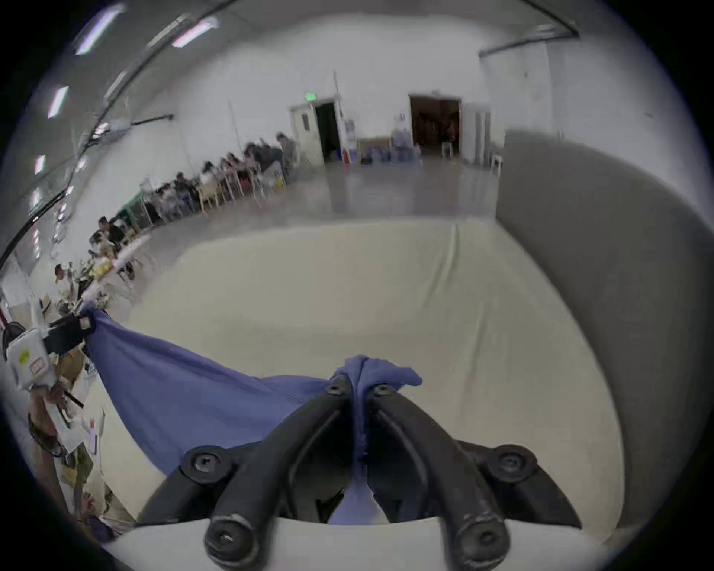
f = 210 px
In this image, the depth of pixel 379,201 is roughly 288.2cm.
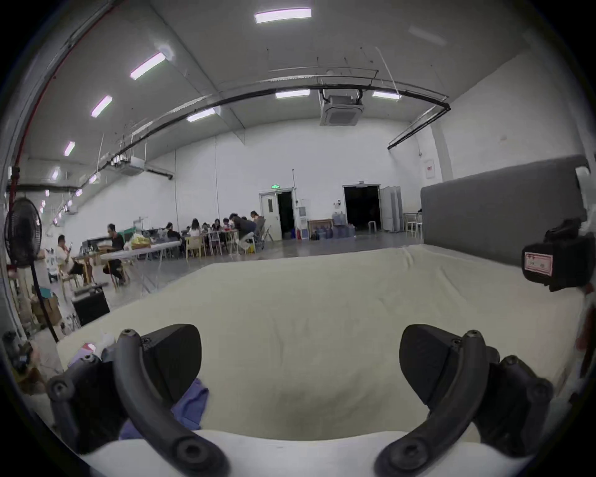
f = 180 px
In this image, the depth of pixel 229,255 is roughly 493.0cm.
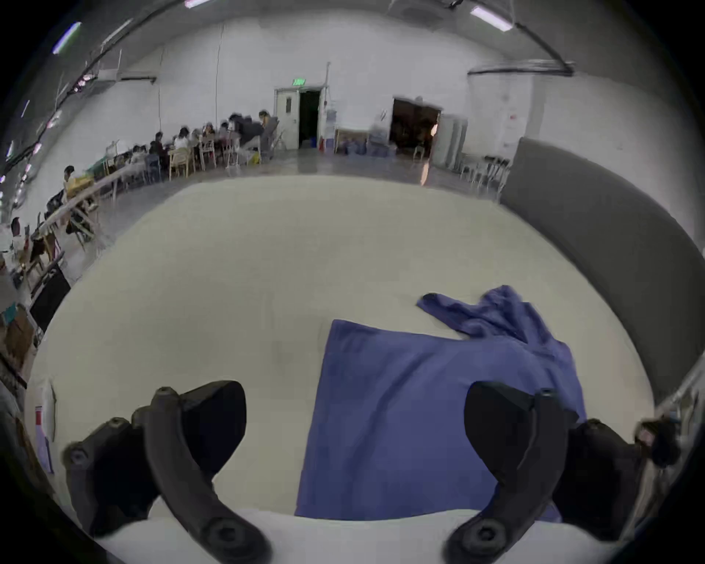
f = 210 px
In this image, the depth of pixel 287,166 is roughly 357.5cm.
